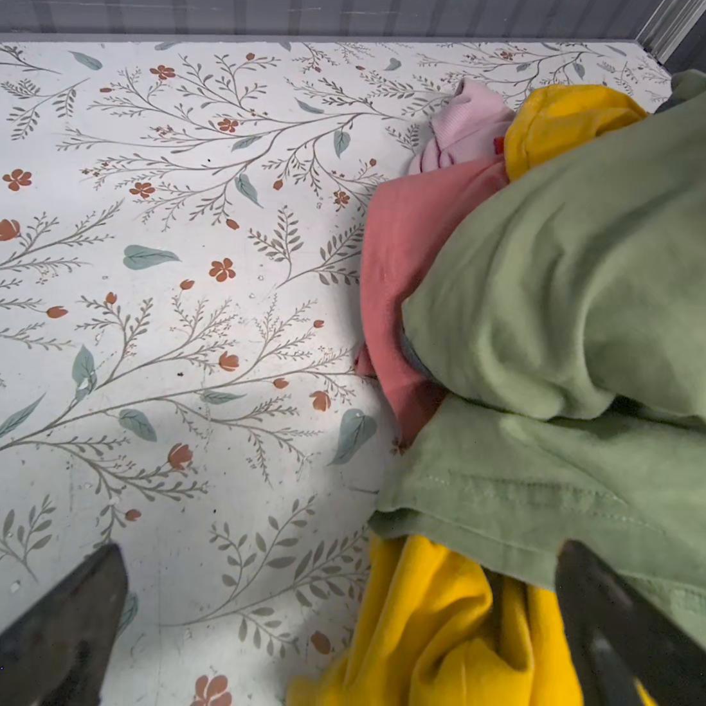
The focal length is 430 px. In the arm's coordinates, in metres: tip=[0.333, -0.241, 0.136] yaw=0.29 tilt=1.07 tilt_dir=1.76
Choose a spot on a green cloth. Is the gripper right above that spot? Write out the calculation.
Green cloth: at (696, 415)
Going straight down, the gripper lands at: (285, 603)
Error right in the image ~ 0.118 m
Error up in the image ~ 0.043 m
Image right, in the arm's axes = (cos(yaw), sin(yaw)) = (cos(0.29), sin(0.29)) = (0.958, 0.286)
Image up, in the arm's axes = (-sin(yaw), cos(yaw)) = (-0.286, 0.958)
Move = error right * image right + error up * image up = 0.118 * (0.958, 0.286) + 0.043 * (-0.286, 0.958) = (0.101, 0.075) m
New position = tip + move = (0.333, -0.241) + (0.101, 0.075) = (0.434, -0.166) m
Length of the move = sqrt(0.101**2 + 0.075**2) = 0.126 m
Lined up (within 0.02 m)? 0.126 >= 0.02, so no
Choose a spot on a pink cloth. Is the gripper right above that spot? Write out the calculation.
Pink cloth: at (474, 120)
Going straight down, the gripper lands at: (285, 603)
Error right in the image ~ 0.117 m
Error up in the image ~ 0.279 m
Image right, in the arm's axes = (cos(yaw), sin(yaw)) = (cos(0.29), sin(0.29)) = (0.958, 0.286)
Image up, in the arm's axes = (-sin(yaw), cos(yaw)) = (-0.286, 0.958)
Move = error right * image right + error up * image up = 0.117 * (0.958, 0.286) + 0.279 * (-0.286, 0.958) = (0.032, 0.301) m
New position = tip + move = (0.333, -0.241) + (0.032, 0.301) = (0.365, 0.060) m
Length of the move = sqrt(0.032**2 + 0.301**2) = 0.303 m
Lined up (within 0.02 m)? 0.303 >= 0.02, so no
